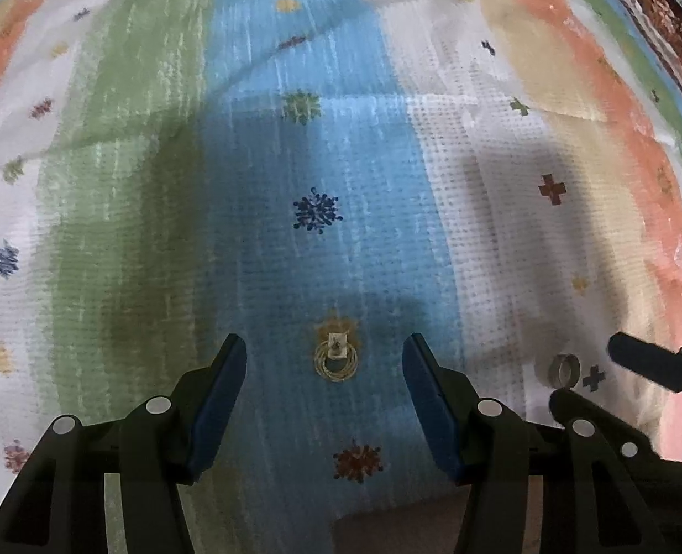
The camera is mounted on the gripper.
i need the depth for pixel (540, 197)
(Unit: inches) 6.7 inches.
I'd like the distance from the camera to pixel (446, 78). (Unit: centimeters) 17.8 centimeters.
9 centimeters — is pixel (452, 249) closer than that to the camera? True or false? False.
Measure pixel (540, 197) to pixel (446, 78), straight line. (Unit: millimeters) 93 millimeters.
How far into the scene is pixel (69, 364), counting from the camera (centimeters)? 12.2 centimeters.
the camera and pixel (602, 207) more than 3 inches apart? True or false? True.
